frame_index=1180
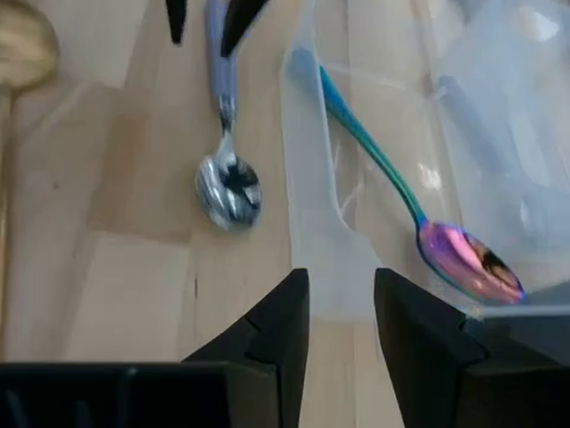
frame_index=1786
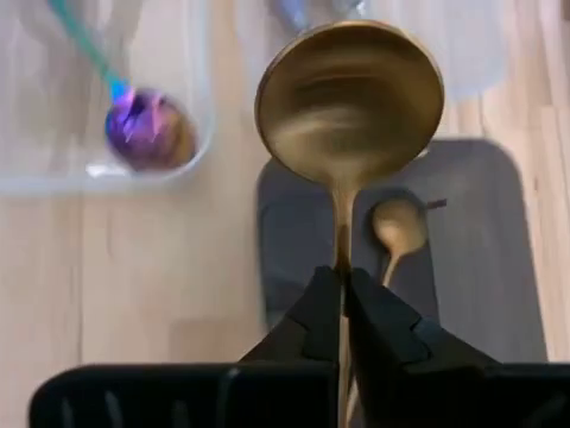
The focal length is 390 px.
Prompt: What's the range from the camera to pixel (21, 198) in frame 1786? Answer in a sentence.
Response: I'd say 22.5 cm.

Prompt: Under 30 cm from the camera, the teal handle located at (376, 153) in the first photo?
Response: yes

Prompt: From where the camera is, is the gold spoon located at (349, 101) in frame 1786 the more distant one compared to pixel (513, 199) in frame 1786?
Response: no

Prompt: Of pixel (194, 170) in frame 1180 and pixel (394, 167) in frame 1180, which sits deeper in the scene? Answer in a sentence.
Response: Pixel (394, 167) in frame 1180 is the more distant one.

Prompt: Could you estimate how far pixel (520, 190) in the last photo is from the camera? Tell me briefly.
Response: 19.1 cm, roughly.

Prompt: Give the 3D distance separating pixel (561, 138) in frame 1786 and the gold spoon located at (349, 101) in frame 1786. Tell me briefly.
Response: ~29.3 cm

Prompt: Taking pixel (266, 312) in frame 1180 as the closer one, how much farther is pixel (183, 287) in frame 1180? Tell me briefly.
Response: Close to 10.6 cm.

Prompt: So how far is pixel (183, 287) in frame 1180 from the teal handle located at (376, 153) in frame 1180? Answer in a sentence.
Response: They're about 14.2 cm apart.

